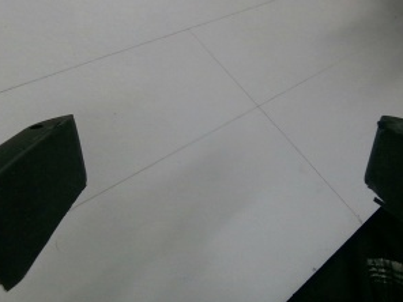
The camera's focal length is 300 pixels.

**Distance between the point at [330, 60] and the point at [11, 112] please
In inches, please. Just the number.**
10.0

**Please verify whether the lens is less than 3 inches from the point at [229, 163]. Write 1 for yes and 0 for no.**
0

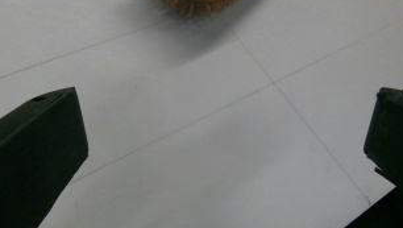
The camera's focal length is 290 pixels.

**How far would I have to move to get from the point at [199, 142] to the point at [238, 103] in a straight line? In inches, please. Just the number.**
1.7

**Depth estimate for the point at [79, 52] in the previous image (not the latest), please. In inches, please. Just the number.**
8.5

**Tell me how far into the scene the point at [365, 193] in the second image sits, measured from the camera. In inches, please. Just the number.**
7.4

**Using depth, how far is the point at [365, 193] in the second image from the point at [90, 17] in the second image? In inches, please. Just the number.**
9.6

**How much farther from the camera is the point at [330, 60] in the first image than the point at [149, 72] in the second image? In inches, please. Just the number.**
2.0

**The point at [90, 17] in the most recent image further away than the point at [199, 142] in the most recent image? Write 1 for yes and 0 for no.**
1

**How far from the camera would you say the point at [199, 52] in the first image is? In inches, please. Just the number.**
9.5

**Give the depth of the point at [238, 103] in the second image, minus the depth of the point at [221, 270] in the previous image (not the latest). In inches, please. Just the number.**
1.9

